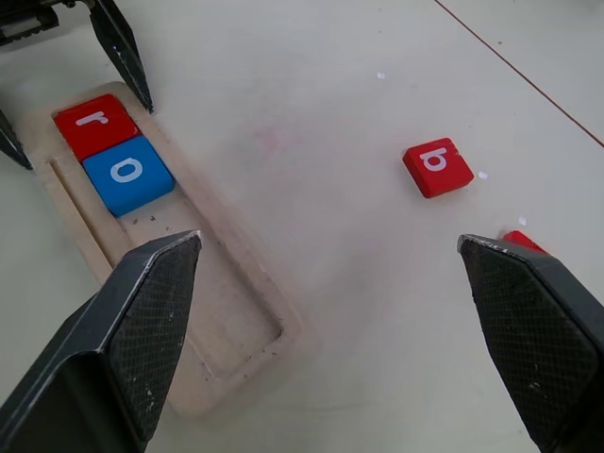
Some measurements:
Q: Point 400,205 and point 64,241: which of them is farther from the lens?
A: Point 400,205
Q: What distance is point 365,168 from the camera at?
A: ~8.3 inches
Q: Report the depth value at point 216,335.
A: ~6.3 inches
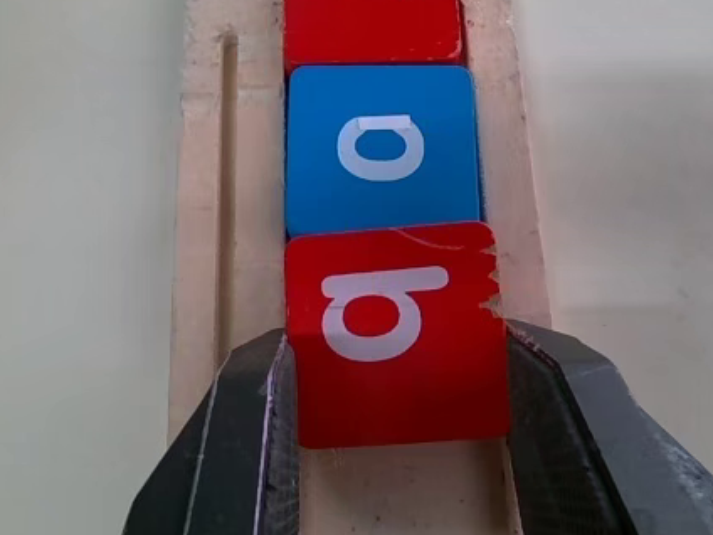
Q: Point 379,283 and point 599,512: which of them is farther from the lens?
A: Point 379,283
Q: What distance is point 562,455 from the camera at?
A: ~2.8 inches
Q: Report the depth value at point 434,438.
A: ~3.7 inches
